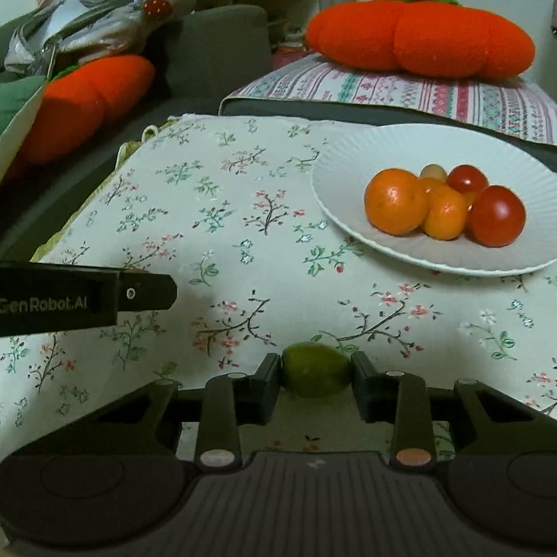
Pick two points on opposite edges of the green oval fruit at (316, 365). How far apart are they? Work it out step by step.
Real span: about 2.2 cm
Edges: (316, 343), (316, 397)
Span in pixels = 397 - 343 = 54 px
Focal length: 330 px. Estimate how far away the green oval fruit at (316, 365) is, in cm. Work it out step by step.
Distance from the camera = focal length * real span / span in pixels = 330 * 2.2 / 54 = 13.4 cm
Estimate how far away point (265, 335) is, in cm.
19.4
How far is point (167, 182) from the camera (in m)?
0.33
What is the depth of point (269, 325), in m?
0.20
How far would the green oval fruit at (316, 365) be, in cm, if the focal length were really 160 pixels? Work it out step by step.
Distance from the camera = focal length * real span / span in pixels = 160 * 2.2 / 54 = 6.5 cm
